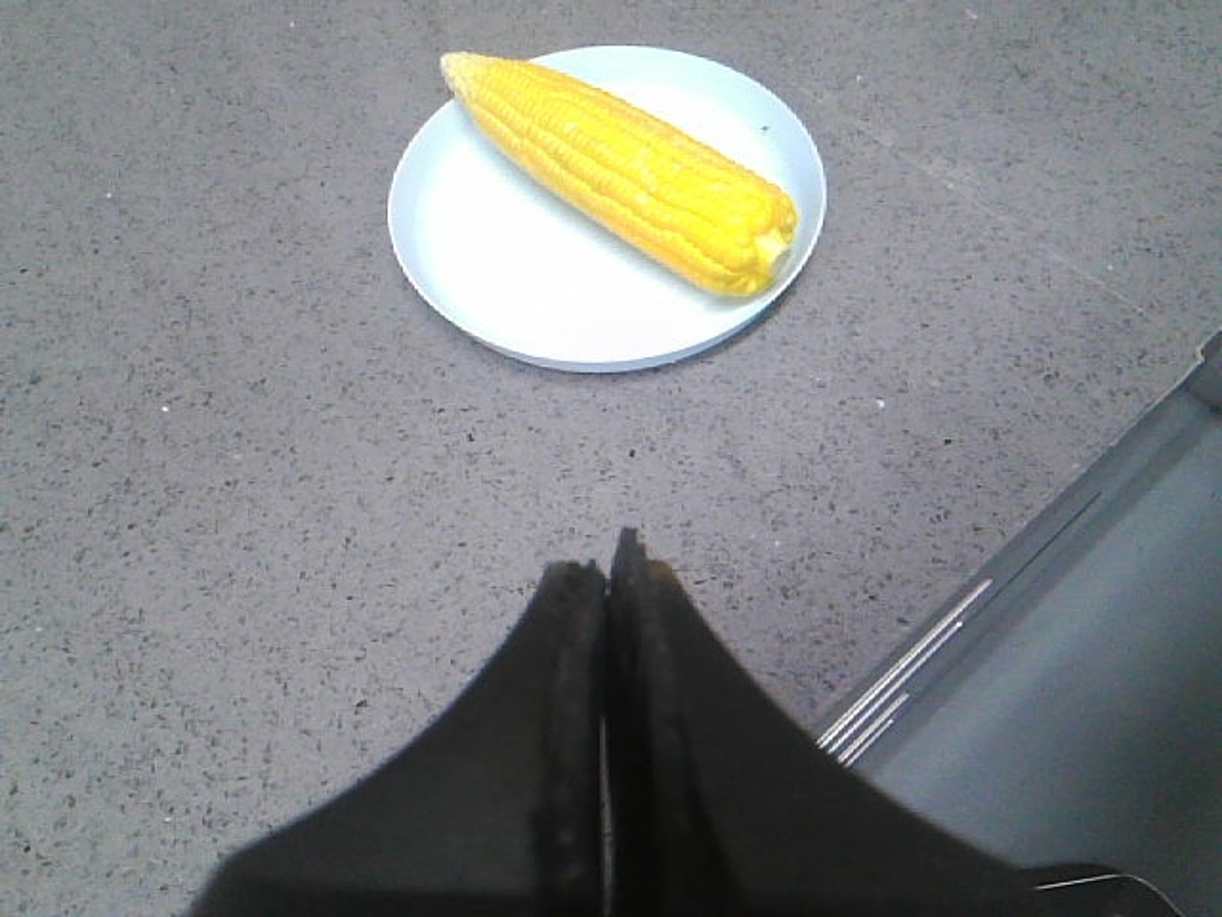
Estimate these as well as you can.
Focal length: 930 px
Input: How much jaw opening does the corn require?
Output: ~0.05 m
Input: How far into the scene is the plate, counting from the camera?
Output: ~0.39 m
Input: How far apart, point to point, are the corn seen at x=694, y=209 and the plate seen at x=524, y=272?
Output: ~0.08 m
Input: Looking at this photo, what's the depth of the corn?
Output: ~0.35 m
